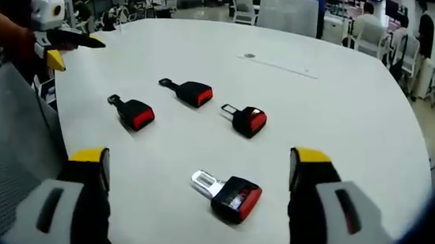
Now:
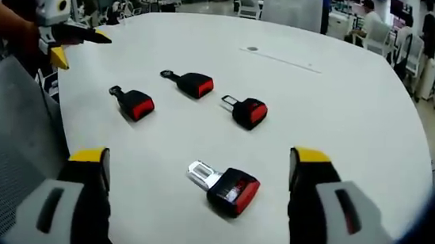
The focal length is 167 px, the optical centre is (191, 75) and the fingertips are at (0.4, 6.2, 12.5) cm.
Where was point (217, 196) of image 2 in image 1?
[221, 204]
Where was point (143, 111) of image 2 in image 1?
[143, 121]
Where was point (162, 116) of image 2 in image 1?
[162, 125]
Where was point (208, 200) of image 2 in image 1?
[212, 208]
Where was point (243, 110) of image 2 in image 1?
[243, 119]
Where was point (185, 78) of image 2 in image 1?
[183, 86]
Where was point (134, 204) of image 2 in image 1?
[137, 213]
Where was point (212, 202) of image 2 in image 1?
[217, 210]
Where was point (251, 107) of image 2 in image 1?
[251, 116]
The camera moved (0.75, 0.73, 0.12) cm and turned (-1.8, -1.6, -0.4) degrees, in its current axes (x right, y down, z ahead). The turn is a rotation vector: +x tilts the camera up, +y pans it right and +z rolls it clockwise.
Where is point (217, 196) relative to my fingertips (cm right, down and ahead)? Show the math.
Match in image 1: (221, 204)
Lens distortion: too large to triangulate
Depth by eye ≈ 13.4 cm
Right of the camera ≈ 2.6 cm
Down from the camera ≈ 12.2 cm
From the fingertips = (right, down, depth) − fingertips = (2.6, 12.2, 13.4) − (0.4, 6.2, 12.5) = (2.2, 6.0, 0.9) cm
Between the fingers? no
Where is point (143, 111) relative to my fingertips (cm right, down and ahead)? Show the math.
Match in image 1: (143, 121)
Lens distortion: small
Without the rotation = (143, 121) rotated by (1.8, 1.6, 0.4) degrees = (148, 115)
Disparity in x = 148 − 143 = 5 px, too small to triangulate
Depth by eye ≈ 28.5 cm
Right of the camera ≈ -8.7 cm
Down from the camera ≈ 6.4 cm
From the fingertips = (right, down, depth) − fingertips = (-8.7, 6.4, 28.5) − (0.4, 6.2, 12.5) = (-9.1, 0.2, 16.0) cm
Between the fingers? no
